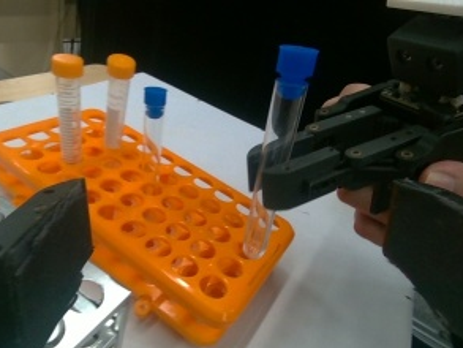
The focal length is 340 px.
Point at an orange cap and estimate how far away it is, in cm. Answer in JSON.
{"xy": [122, 65], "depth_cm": 25.9}
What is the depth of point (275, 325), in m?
0.262
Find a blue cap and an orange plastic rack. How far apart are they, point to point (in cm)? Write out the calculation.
Blue cap: pixel (296, 62), depth ≈ 14.2 cm
Orange plastic rack: pixel (168, 223), depth ≈ 25.0 cm
Offset across the image ≈ 10.0 cm
Depth offset = 25.0 - 14.2 = 10.8 cm
Distance = sqrt(offset across the image^2 + depth offset^2) = sqrt(10.0^2 + 10.8^2) = 14.7 cm
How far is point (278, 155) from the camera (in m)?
0.167
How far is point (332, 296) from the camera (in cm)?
30.0
